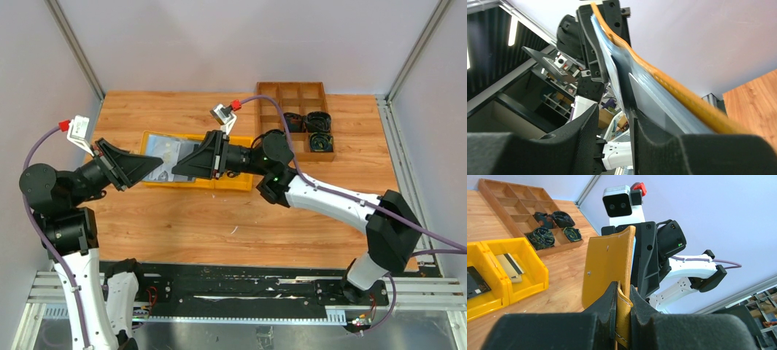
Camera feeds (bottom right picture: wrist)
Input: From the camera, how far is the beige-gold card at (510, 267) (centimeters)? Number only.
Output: 48.9
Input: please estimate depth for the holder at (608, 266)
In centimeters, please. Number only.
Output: 15.9
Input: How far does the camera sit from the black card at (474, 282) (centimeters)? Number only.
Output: 40.6
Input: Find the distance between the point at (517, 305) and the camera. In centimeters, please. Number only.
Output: 45.5
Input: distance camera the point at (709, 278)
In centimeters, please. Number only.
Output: 49.8
